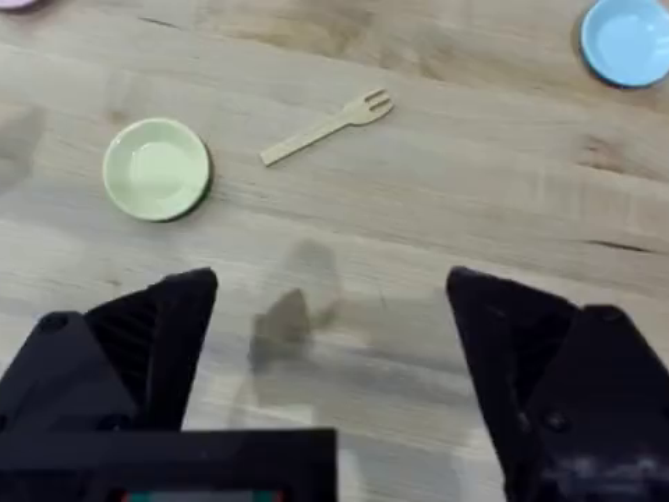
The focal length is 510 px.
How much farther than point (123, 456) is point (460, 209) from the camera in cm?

28.7 cm

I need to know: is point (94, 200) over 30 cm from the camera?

yes

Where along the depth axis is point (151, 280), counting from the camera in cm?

38.3 cm

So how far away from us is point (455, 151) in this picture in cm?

40.3 cm

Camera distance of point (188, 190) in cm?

38.6 cm

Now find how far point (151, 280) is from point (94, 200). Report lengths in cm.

7.8 cm

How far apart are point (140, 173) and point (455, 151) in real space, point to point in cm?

24.6 cm

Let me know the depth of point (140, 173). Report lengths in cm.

39.0 cm

